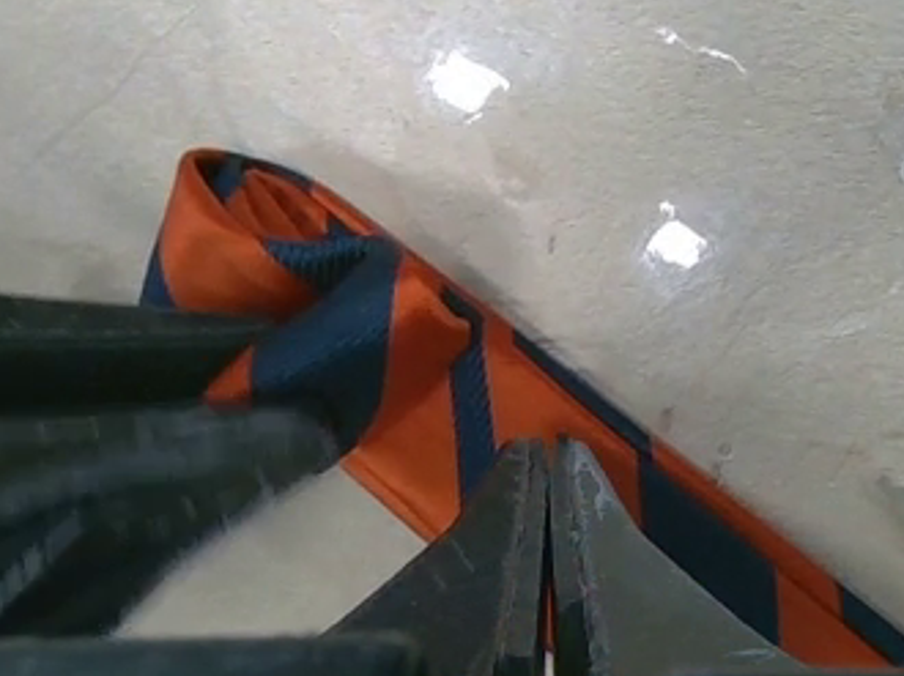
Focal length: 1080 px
TCP to the fabric located at (x=423, y=379) along tool axis	2 cm.
lateral correction for the fabric located at (x=423, y=379)	2 cm to the left.
